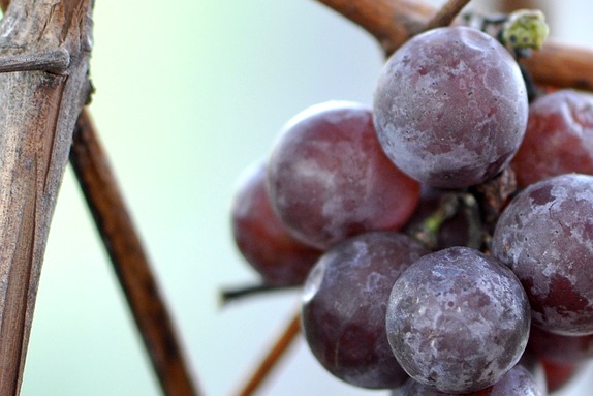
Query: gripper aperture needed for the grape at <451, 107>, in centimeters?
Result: 1.5 centimeters
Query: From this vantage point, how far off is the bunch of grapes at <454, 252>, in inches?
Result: 6.5 inches
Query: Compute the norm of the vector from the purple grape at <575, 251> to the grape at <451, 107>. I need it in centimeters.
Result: 1.9 centimeters
